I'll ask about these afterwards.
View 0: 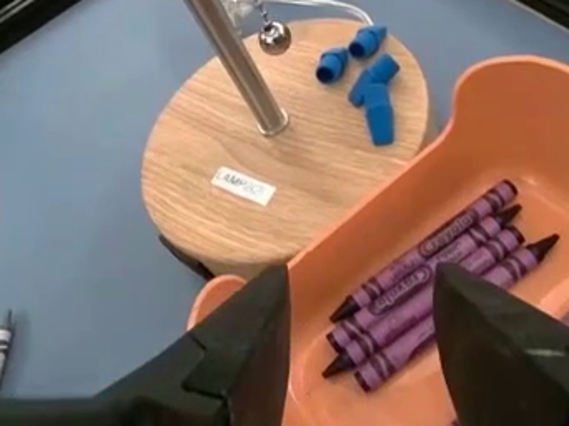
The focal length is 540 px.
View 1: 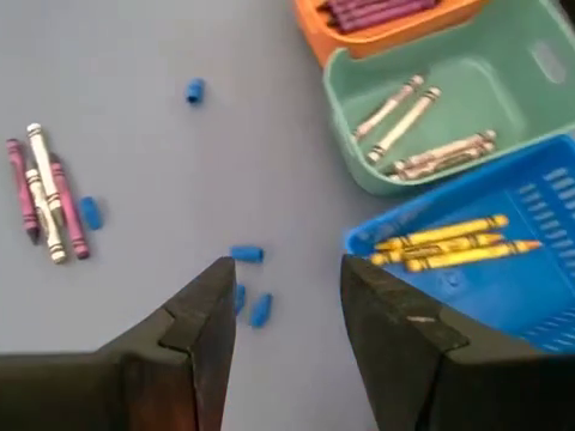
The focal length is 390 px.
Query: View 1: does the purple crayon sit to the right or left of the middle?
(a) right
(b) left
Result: b
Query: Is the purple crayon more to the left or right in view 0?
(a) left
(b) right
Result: b
